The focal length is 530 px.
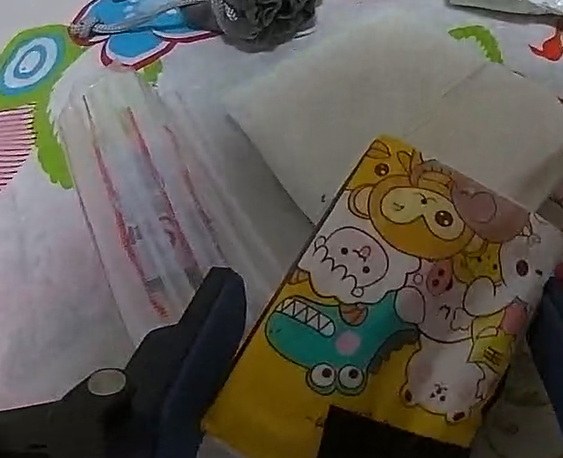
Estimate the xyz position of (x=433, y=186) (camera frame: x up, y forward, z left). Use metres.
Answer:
(0.008, 0.106, -0.031)

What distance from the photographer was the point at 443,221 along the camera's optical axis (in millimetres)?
103

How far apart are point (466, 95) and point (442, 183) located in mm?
44

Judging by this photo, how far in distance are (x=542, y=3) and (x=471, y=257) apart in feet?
0.43

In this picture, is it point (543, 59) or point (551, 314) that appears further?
point (543, 59)

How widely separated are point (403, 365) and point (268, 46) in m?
0.14

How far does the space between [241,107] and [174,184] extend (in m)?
0.03

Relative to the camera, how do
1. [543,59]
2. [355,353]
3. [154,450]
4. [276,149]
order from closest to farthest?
[154,450], [355,353], [276,149], [543,59]

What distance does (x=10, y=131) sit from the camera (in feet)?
0.64

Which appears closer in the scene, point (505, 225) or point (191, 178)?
point (505, 225)

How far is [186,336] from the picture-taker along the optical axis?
0.09m

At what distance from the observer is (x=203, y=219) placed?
147 mm

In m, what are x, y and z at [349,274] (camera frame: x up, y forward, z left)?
(-0.009, 0.100, -0.013)

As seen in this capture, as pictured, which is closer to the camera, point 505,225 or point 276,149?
point 505,225

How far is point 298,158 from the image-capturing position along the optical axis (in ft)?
0.48

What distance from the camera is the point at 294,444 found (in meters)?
0.09

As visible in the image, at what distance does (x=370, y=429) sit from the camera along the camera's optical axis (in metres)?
0.09

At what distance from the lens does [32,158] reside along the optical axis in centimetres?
18.5

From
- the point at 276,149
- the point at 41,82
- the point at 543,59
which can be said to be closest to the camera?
the point at 276,149

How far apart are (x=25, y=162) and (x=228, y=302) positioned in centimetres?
12.2

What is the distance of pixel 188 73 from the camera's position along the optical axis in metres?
0.19

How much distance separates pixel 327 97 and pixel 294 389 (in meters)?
0.09

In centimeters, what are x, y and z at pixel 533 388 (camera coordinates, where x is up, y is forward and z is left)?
(-4.1, 11.6, -5.9)
